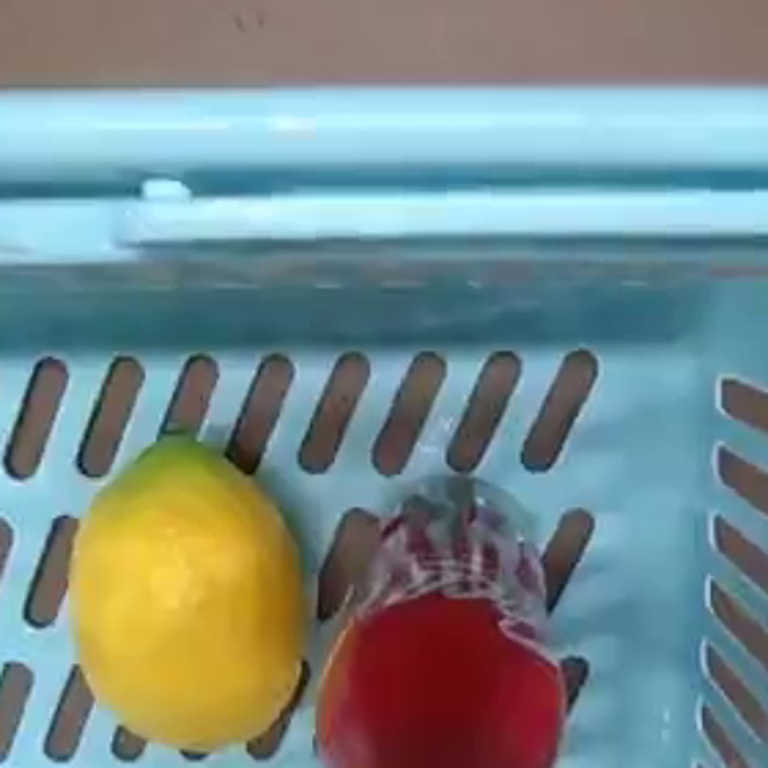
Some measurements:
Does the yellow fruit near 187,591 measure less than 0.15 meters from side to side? Yep.
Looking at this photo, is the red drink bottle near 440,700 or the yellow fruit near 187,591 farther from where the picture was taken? The yellow fruit.
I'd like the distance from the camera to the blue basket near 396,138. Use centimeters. 12.0 centimeters.
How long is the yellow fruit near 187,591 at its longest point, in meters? 0.087 meters.
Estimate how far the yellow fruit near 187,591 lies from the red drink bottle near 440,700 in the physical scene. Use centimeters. 10.4 centimeters.
